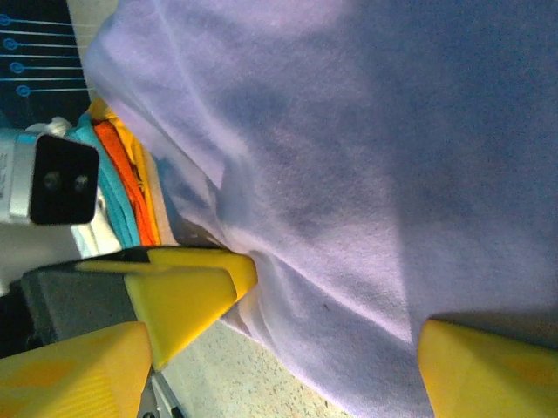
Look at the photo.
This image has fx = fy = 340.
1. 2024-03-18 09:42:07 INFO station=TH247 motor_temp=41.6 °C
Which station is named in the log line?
TH247
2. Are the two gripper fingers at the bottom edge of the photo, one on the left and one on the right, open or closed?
Open, spread apart
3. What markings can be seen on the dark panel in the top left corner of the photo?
It has a row of blue circles with thin pale lines running from them.
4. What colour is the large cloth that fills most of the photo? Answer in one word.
Purple
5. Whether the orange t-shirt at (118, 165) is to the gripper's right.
no
